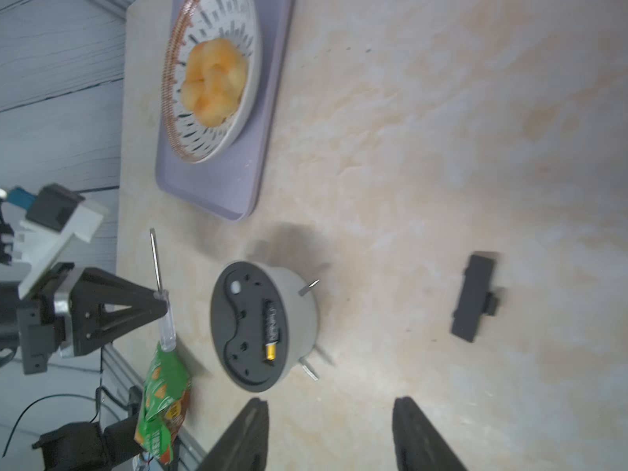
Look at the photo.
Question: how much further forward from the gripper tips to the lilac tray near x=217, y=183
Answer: 30.0 centimetres

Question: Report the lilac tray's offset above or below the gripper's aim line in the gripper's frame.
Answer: 0.2 centimetres up

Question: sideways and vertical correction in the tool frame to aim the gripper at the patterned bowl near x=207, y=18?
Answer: 15.8 centimetres to the left, then 18.3 centimetres up

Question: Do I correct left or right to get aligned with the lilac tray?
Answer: Left

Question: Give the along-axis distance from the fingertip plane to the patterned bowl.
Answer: 35.4 centimetres

